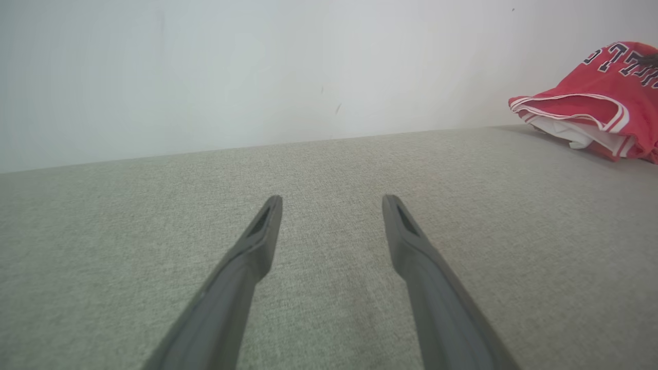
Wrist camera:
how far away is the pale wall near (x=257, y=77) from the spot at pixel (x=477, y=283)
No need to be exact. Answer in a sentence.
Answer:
A string stretched from the spot at pixel (x=477, y=283) to the pale wall near (x=257, y=77) would measure 0.44 m.
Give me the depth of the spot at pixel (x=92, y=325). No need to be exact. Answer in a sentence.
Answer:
The picture puts the spot at pixel (x=92, y=325) at a depth of 0.11 m.
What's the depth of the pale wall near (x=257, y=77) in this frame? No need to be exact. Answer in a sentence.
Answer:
The distance from the camera to the pale wall near (x=257, y=77) is 0.43 m.
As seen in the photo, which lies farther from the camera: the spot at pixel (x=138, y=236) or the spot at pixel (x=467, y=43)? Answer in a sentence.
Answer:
Of the spot at pixel (x=138, y=236) and the spot at pixel (x=467, y=43), the camera is farther from the spot at pixel (x=467, y=43).
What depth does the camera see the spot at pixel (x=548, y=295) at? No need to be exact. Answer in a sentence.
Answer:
From the viewpoint of this photo, the spot at pixel (x=548, y=295) is 0.14 m away.
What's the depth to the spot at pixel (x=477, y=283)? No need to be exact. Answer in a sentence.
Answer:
From the look of it, the spot at pixel (x=477, y=283) is 0.14 m from the camera.
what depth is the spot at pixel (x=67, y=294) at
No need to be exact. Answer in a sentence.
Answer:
From the lens, the spot at pixel (x=67, y=294) is about 0.12 m away.
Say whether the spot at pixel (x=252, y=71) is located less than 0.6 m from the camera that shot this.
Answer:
yes
